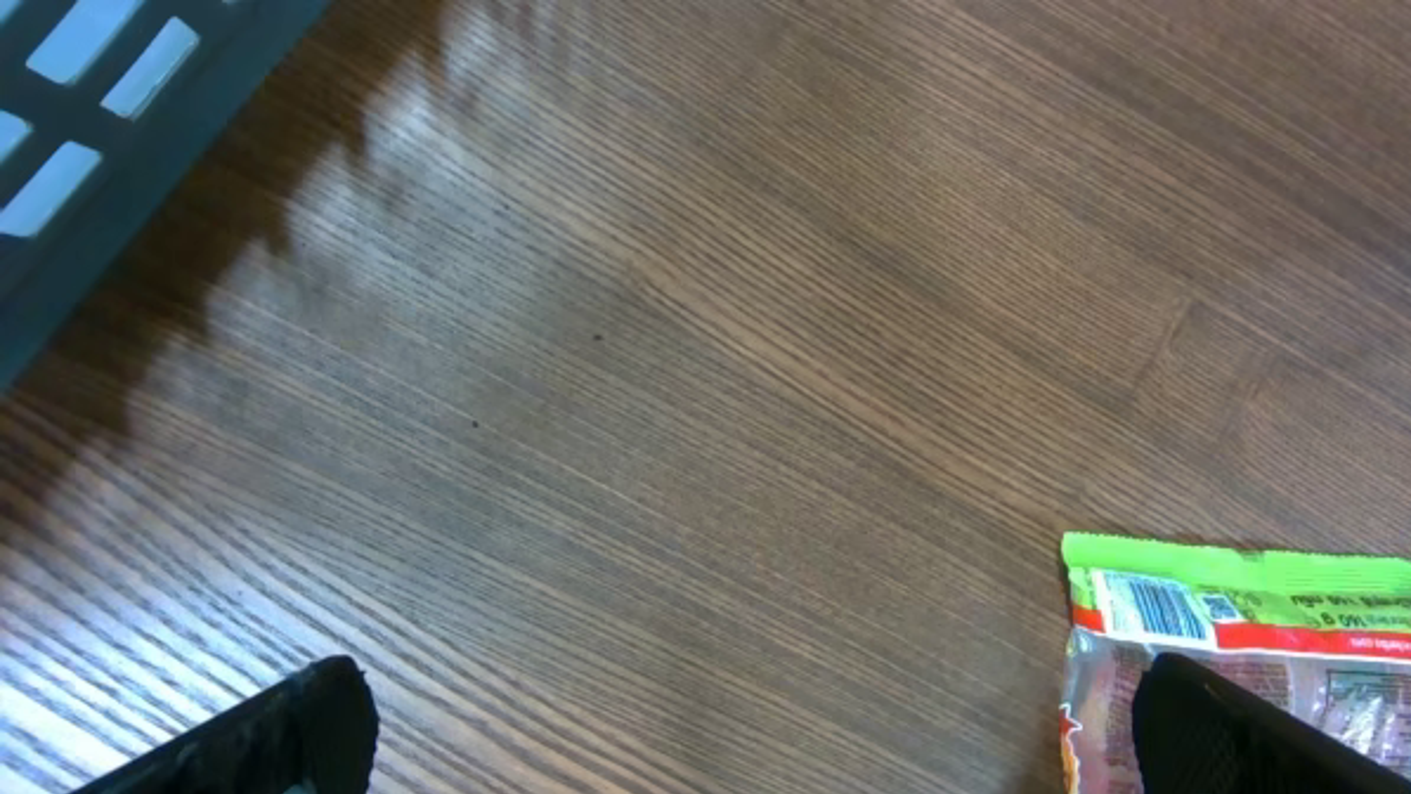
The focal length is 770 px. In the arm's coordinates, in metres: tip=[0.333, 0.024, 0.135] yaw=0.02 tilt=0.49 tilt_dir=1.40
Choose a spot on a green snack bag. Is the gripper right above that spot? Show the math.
Green snack bag: pixel (1305, 622)
Going straight down, the gripper lands at: (706, 546)
Gap right in the picture ≈ 0.207 m
Gap up in the picture ≈ -0.027 m
Picture right, in the arm's axes = (cos(yaw), sin(yaw)) = (cos(0.02), sin(0.02)) = (1.000, 0.020)
Picture up, in the arm's axes = (-sin(yaw), cos(yaw)) = (-0.020, 1.000)
Move = gap right × picture right + gap up × picture up = 0.207 × (1.000, 0.020) + (-0.027) × (-0.020, 1.000) = (0.208, -0.023) m
Goal = tip + move = (0.333, 0.024) + (0.208, -0.023) = (0.541, 0.001) m
Length of the move = √(0.208² + (-0.023)²) = 0.209 m
Lined up (within 0.02 m)? 0.209 ≥ 0.02, so no
